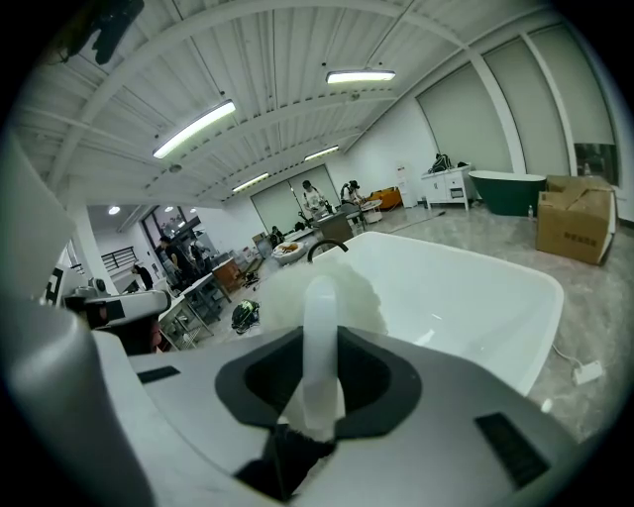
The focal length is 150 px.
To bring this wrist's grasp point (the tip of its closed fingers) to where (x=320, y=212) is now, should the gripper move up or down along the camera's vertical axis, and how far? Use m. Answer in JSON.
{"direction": "up", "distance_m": 0.960}

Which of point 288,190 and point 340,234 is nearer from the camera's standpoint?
point 340,234

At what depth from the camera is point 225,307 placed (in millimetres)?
2756

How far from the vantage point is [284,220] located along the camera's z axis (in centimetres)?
609.9

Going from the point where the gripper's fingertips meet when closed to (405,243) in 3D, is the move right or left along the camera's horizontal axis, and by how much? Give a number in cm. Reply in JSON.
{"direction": "right", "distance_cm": 57.7}

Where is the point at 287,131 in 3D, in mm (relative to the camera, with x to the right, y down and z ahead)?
(-760, -2828, 2782)

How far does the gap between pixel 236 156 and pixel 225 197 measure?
2845 millimetres

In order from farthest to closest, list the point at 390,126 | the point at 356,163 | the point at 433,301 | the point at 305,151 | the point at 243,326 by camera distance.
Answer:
the point at 356,163
the point at 305,151
the point at 390,126
the point at 243,326
the point at 433,301

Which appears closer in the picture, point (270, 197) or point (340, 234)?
point (340, 234)

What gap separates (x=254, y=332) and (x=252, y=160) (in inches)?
157.03

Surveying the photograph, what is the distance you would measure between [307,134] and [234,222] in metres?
4.333

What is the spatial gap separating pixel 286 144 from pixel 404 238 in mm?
3997

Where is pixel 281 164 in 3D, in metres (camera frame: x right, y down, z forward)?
(-1.366, -3.150, 4.637)

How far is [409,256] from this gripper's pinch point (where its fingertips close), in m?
1.016

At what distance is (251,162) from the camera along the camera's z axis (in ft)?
11.371

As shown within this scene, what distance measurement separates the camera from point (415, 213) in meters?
3.014

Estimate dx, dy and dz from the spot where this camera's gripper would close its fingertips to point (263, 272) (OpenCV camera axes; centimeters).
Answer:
(-156.8, 41.1, 377.6)

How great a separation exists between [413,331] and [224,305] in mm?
3505

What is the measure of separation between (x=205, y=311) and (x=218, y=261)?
2834mm

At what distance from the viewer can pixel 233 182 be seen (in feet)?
12.935

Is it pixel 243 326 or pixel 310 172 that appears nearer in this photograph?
pixel 243 326

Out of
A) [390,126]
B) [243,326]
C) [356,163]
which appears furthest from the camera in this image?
[356,163]

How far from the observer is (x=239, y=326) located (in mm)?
1761

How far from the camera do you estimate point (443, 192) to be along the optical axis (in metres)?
2.298

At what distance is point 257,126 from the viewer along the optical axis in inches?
75.75

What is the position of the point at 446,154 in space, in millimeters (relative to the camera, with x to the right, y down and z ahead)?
(2367, -1912, 2018)

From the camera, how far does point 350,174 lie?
19.275 ft
